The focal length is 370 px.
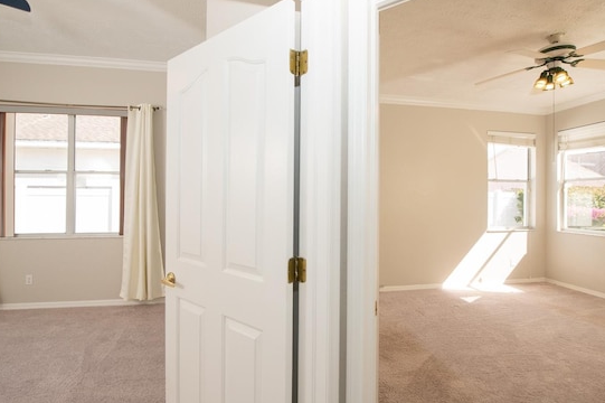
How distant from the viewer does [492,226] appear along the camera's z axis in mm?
5554

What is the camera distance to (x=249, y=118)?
144 centimetres

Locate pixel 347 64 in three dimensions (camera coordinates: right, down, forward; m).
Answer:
(0.16, -0.50, 1.36)

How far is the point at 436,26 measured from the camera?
3.03 metres

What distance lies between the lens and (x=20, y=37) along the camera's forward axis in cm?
356

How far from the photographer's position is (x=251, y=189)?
144 cm

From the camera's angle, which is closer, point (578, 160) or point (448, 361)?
point (448, 361)

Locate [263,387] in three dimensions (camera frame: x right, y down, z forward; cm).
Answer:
(-15, 70, 142)

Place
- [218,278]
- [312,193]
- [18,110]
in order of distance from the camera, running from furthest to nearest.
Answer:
[18,110], [218,278], [312,193]

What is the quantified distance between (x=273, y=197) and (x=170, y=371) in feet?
3.66

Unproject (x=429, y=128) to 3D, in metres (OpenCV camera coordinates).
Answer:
(1.80, -1.03, 5.23)

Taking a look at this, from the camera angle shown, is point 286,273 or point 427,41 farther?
point 427,41

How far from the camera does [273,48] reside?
137 cm

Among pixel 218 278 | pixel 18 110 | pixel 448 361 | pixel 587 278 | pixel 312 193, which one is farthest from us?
pixel 587 278

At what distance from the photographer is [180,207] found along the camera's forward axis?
1778mm

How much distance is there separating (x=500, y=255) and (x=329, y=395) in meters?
5.03

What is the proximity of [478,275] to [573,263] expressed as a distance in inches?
50.8

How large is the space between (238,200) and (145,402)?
1.64 m

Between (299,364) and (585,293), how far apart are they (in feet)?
17.1

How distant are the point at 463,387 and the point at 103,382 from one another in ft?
7.97

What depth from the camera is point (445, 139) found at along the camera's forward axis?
17.3ft

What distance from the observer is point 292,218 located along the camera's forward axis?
1336 millimetres

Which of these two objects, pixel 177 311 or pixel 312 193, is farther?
pixel 177 311
